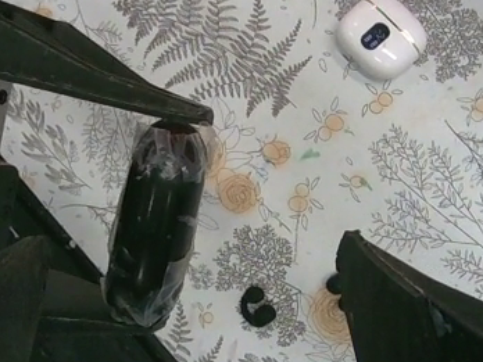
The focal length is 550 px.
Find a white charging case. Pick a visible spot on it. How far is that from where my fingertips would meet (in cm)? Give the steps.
Where the fingertips would meet: at (192, 248), depth ≈ 14.9 cm
White charging case: at (380, 36), depth ≈ 34.7 cm
Forward = object depth - fingertip depth = 34.7 - 14.9 = 19.8 cm
Right of the fingertips ≈ 11.8 cm
Down from the fingertips ≈ -10.9 cm
Total distance = √(forward² + right² + down²) = √(19.8² + 11.8² + (-10.9)²) = 25.5 cm
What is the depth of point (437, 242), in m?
0.351
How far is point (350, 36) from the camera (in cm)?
35.5
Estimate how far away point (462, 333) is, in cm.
8.2
